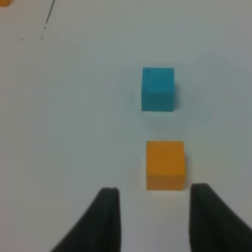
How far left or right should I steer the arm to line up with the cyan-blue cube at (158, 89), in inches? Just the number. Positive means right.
1.1
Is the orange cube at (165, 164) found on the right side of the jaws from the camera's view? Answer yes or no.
Yes
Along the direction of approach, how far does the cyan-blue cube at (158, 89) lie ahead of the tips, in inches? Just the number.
11.4
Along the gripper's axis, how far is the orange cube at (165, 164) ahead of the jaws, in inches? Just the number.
8.0
